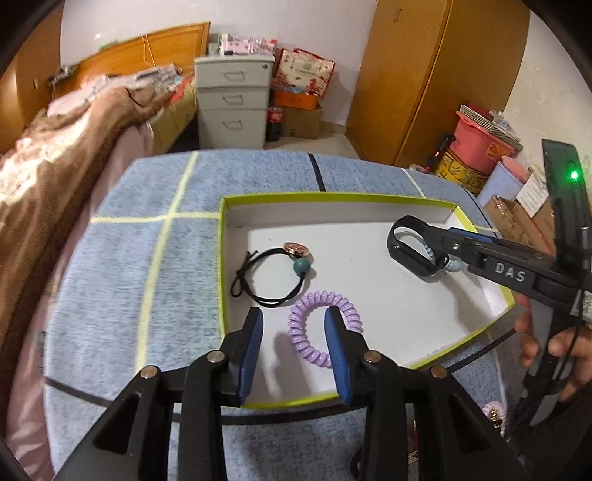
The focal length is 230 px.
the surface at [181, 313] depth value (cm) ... 14.3
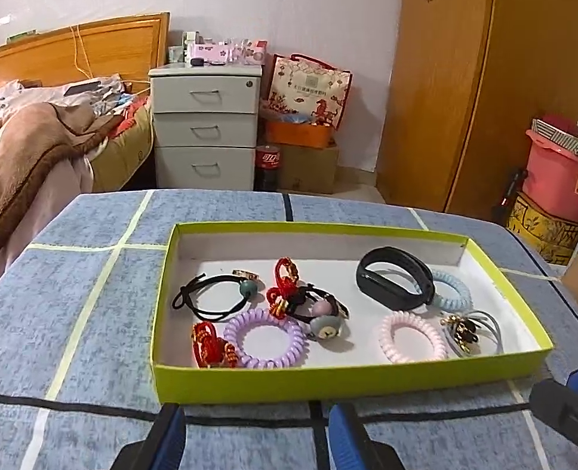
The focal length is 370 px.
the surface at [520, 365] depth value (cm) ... 21.5
